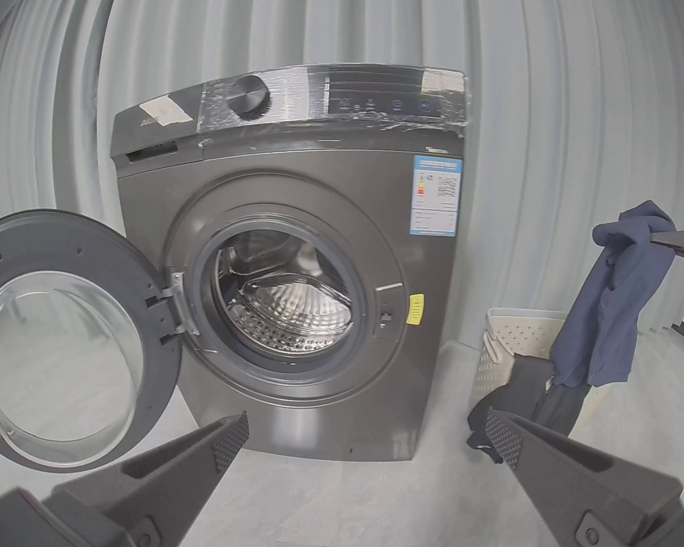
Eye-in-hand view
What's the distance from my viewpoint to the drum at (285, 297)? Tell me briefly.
Estimated at 29.2 inches.
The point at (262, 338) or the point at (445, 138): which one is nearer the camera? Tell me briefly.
That's the point at (445, 138).
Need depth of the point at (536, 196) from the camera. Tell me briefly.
Depth: 30.2 inches.
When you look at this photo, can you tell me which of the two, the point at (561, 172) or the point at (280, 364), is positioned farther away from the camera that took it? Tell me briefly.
That would be the point at (561, 172).
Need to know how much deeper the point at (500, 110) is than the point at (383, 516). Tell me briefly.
Approximately 10.4 inches.
